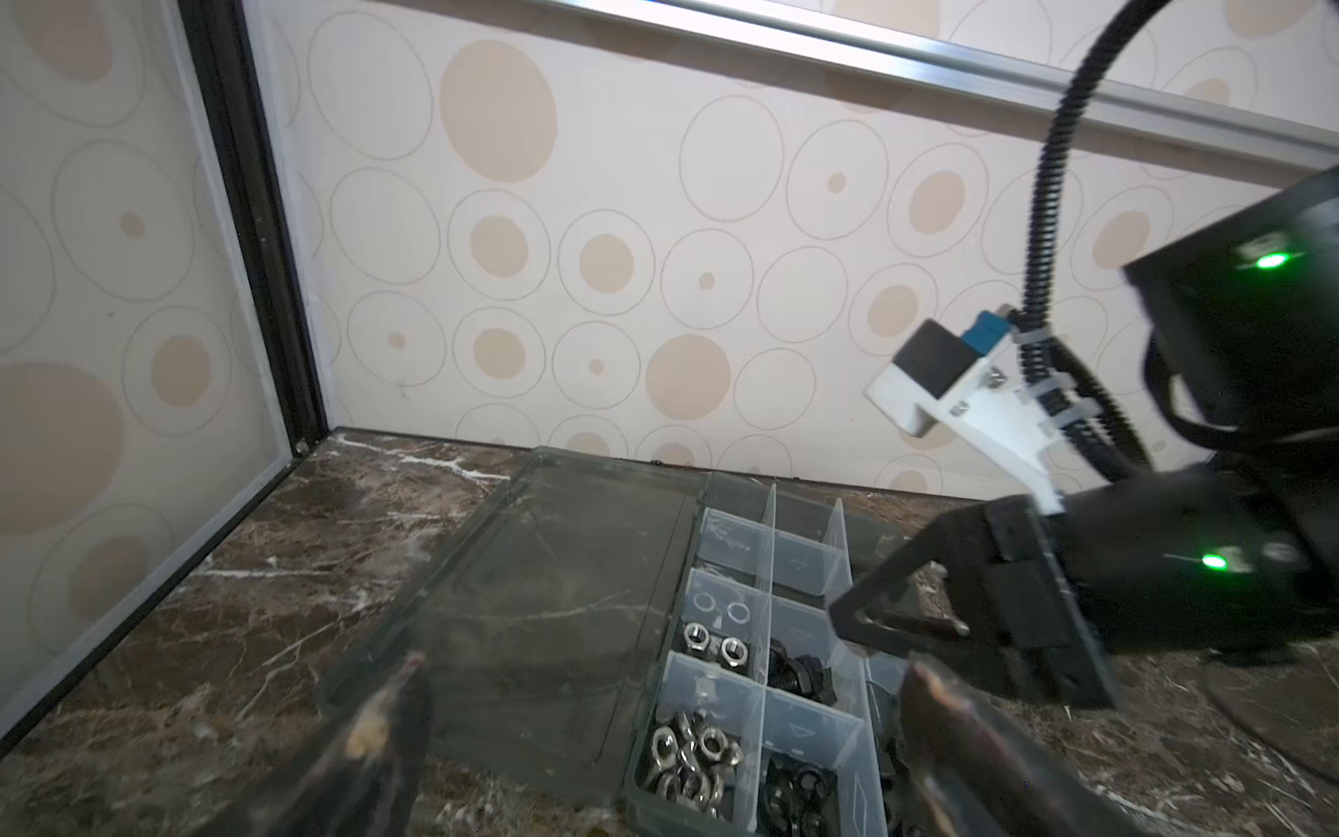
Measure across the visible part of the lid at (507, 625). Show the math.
Physical size ≈ 30.4 cm
Opposite edges: (463, 760), (566, 452)
Size in pixels = √((566 − 463)² + (760 − 452)²) = 325 px
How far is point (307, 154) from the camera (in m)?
0.444
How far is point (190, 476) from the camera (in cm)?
42.4
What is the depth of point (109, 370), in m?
0.346
